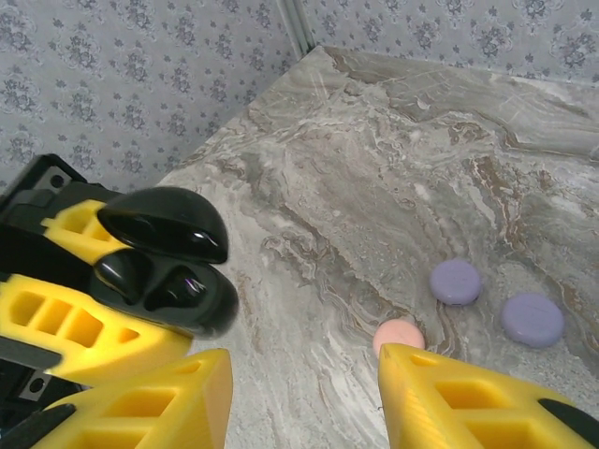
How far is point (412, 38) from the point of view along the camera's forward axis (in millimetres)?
651

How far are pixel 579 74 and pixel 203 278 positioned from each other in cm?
61.2

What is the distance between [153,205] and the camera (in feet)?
0.373

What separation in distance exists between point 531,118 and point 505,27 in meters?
0.150

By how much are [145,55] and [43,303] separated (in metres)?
0.646

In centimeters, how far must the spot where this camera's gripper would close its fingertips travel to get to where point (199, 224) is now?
5.0

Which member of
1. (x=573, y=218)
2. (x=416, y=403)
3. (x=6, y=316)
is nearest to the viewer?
(x=416, y=403)

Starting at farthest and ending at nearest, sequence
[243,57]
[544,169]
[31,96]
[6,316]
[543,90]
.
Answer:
[243,57] → [31,96] → [543,90] → [544,169] → [6,316]

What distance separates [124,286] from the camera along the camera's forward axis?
0.111 m

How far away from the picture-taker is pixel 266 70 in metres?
0.828

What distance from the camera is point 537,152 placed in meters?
0.449

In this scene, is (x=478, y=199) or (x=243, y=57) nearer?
(x=478, y=199)

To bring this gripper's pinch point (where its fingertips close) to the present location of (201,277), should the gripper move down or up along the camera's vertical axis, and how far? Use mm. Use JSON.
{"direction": "up", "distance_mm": 19}

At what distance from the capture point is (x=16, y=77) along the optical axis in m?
0.541

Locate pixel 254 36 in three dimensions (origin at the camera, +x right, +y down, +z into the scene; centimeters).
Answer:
(-10.1, -39.8, 77.3)

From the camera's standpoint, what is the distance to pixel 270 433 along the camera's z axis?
35.8cm

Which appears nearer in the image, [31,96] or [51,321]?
[51,321]

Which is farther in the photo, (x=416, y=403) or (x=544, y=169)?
(x=544, y=169)

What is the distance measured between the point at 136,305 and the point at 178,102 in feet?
2.273

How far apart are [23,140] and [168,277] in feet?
2.072

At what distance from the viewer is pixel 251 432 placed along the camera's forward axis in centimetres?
36.5

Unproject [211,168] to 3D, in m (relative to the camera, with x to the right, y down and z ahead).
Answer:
(-0.163, -0.100, 0.659)

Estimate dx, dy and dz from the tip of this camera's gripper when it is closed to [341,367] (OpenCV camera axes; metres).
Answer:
(0.040, 0.111, 0.280)

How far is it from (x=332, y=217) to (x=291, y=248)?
7.0 centimetres

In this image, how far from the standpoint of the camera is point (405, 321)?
1.247 ft

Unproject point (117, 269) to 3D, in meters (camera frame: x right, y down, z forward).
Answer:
(-0.057, 0.014, 0.112)

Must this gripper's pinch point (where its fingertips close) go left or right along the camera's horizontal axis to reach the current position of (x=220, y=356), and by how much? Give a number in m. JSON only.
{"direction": "left", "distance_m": 0.020}
